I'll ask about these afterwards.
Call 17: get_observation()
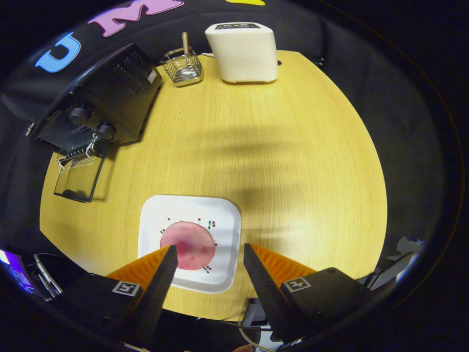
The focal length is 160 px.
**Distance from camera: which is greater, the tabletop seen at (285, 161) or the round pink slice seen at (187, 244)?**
The tabletop.

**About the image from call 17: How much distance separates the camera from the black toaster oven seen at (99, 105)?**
Approximately 0.155 m.

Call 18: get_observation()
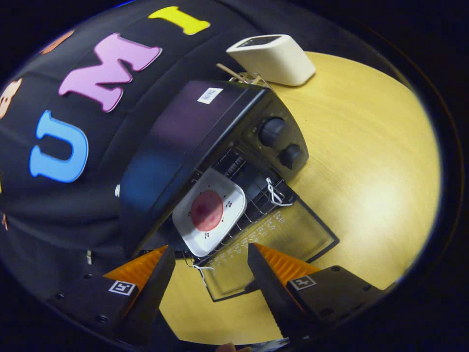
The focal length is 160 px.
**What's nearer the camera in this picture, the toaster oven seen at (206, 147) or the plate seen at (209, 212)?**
The toaster oven.

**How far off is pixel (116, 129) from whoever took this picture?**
Approximately 0.481 m.

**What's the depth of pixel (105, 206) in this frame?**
Approximately 0.607 m.

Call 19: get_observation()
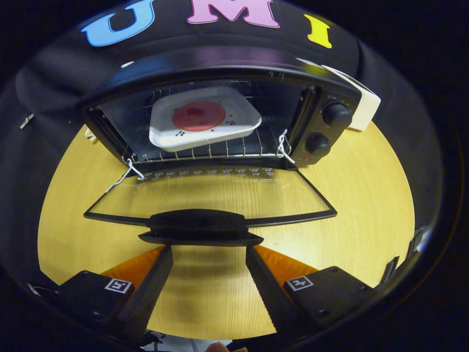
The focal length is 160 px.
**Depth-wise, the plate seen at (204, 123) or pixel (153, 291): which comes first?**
Pixel (153, 291).

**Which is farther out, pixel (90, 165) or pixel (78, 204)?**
Pixel (90, 165).

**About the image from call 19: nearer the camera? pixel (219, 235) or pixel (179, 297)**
Pixel (219, 235).

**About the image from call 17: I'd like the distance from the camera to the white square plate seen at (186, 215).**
Approximately 0.225 m.

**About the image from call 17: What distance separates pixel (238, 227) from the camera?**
Approximately 0.205 m.

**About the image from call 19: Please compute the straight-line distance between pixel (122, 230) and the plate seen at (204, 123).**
Approximately 0.228 m.

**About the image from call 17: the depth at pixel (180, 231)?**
Approximately 0.211 m.

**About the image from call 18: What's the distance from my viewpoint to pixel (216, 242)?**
Approximately 0.238 m.

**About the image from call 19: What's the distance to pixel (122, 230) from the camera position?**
Approximately 0.194 m.

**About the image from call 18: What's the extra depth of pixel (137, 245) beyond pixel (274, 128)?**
Approximately 0.024 m.

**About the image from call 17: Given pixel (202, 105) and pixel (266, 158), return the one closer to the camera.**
Pixel (266, 158).

